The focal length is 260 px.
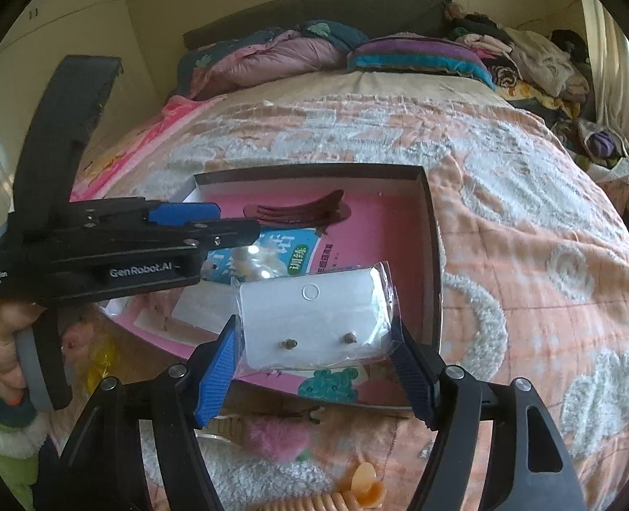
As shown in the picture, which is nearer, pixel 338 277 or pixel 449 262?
pixel 338 277

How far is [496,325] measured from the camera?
147 millimetres

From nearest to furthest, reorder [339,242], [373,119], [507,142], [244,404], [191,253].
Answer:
[191,253] < [244,404] < [339,242] < [507,142] < [373,119]

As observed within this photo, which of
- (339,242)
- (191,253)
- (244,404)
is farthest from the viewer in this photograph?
(339,242)

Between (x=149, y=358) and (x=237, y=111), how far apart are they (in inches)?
26.65

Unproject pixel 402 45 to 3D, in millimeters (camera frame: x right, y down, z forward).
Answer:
(357, -855, 729)

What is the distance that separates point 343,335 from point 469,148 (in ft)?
1.24

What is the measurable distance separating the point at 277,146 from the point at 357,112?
0.673 feet

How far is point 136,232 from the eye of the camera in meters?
0.08

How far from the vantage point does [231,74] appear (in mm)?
966

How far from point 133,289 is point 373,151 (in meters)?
0.35

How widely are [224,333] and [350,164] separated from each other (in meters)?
0.22

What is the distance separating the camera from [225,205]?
311mm

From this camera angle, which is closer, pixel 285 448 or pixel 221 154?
pixel 285 448

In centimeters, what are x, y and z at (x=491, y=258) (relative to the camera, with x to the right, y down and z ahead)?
(15.5, 0.2, 18.4)

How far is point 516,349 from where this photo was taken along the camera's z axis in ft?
0.43

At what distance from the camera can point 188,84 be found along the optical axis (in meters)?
0.99

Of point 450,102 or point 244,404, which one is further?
point 450,102

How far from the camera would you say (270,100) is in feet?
2.37

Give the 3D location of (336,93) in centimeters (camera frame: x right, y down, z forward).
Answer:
(6.4, -46.9, 63.3)

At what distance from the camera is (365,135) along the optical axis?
1.278 feet

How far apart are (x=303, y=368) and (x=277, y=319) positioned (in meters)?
0.02

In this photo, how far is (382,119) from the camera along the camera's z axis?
0.43m
